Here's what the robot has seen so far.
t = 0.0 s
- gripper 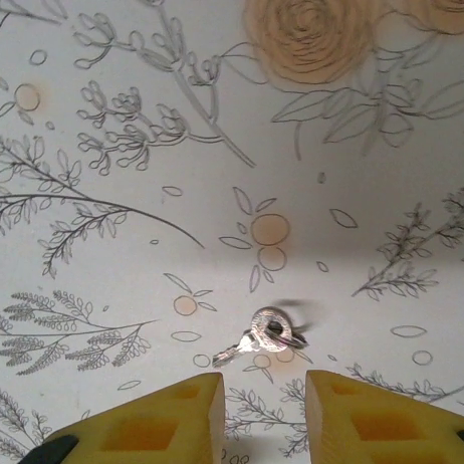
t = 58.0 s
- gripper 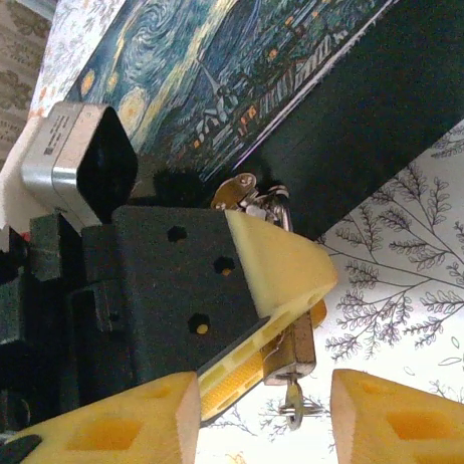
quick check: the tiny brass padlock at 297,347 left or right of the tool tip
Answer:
Right.
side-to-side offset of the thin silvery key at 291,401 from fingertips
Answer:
0.9 centimetres to the right.
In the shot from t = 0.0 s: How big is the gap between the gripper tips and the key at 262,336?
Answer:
4.8 centimetres.
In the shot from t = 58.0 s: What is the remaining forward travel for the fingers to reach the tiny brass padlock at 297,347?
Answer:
2.4 centimetres.
